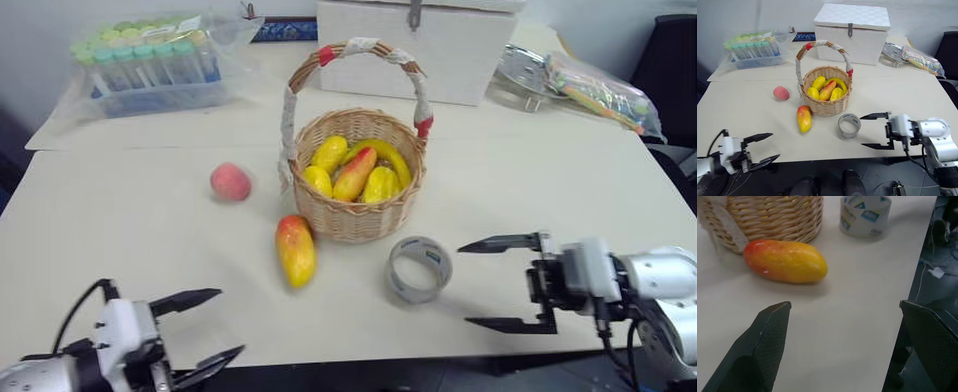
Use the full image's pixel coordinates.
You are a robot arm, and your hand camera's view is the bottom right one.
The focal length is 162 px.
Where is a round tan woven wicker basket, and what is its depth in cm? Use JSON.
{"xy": [771, 218], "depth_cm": 20.5}
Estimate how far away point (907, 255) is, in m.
0.259
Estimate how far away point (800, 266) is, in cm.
18.1
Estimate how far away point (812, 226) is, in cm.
25.5
